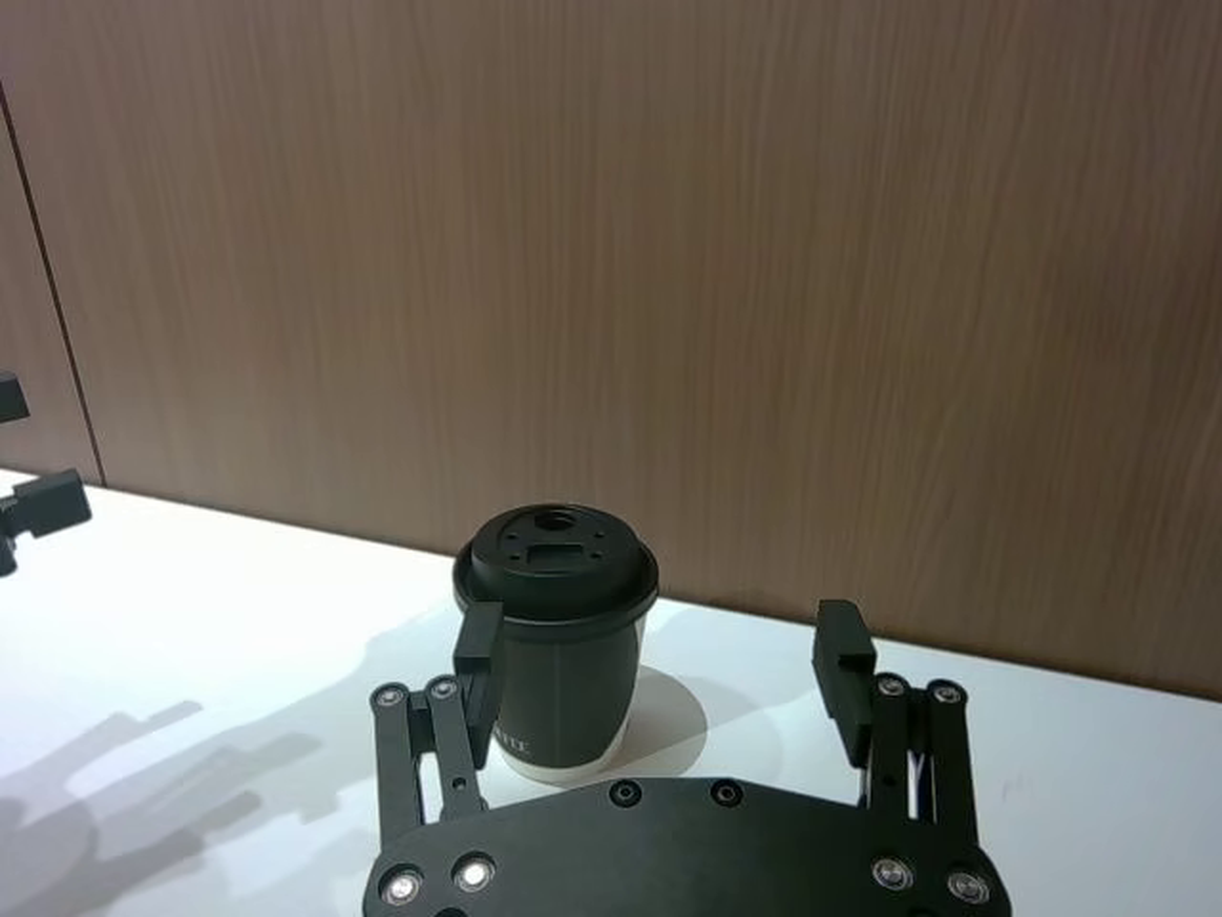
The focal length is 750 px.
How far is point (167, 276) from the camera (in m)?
0.526
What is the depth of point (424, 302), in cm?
46.4
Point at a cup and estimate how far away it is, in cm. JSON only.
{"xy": [569, 574], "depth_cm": 29.9}
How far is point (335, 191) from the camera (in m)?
0.456
